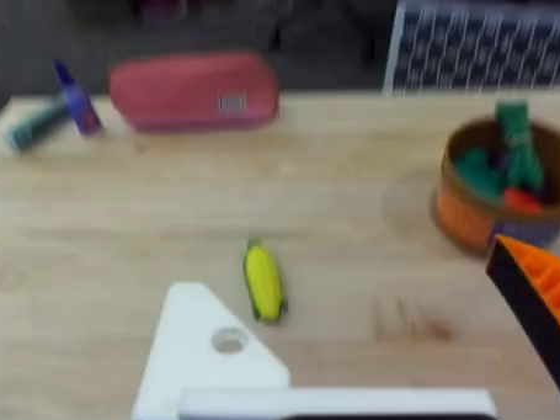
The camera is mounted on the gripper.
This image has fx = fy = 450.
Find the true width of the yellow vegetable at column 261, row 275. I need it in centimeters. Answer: 3.2 centimeters.
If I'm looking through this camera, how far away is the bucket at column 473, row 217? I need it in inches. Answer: 17.2 inches.
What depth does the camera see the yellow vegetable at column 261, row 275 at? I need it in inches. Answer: 17.4 inches.
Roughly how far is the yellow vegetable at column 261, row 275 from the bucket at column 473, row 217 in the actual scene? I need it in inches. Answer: 8.4 inches.
